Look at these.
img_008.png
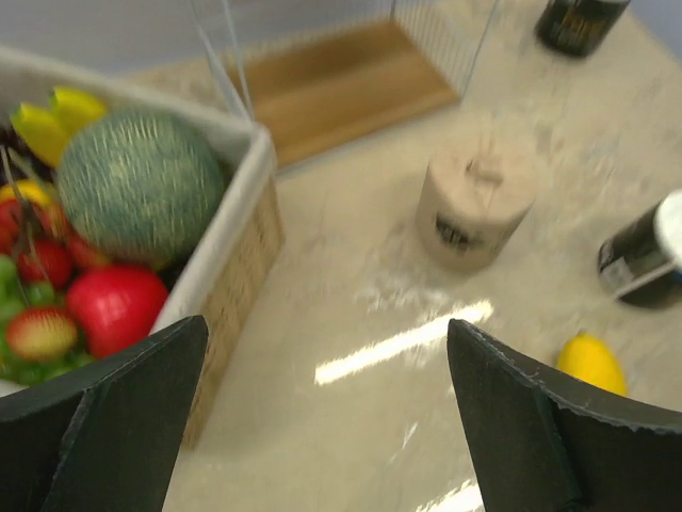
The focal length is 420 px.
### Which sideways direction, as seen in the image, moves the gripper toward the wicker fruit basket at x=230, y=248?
left

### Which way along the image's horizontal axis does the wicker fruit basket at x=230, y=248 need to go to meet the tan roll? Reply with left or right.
right

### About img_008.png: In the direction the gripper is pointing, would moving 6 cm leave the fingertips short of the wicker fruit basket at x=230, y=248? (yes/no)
yes

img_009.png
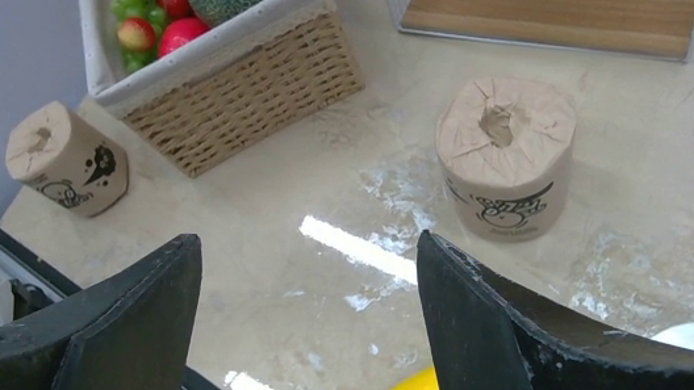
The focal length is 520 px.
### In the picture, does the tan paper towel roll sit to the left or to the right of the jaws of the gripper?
right

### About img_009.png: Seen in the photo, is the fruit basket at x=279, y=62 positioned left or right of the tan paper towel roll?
left

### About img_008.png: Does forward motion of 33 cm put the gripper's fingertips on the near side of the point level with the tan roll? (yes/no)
no

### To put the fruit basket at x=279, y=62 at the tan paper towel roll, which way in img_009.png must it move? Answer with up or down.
down

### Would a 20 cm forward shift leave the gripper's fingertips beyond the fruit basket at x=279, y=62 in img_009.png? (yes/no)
no

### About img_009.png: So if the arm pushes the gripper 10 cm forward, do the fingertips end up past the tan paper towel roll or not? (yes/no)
no

